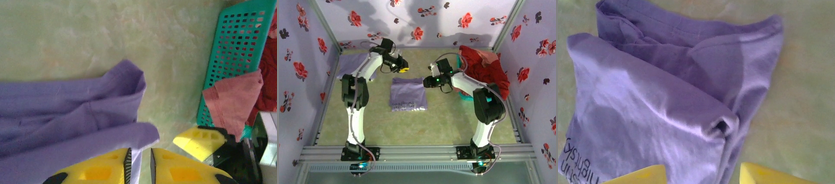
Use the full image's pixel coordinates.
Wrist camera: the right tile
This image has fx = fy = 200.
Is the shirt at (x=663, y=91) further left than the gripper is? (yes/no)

Yes

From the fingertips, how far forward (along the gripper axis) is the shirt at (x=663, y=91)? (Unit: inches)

2.3

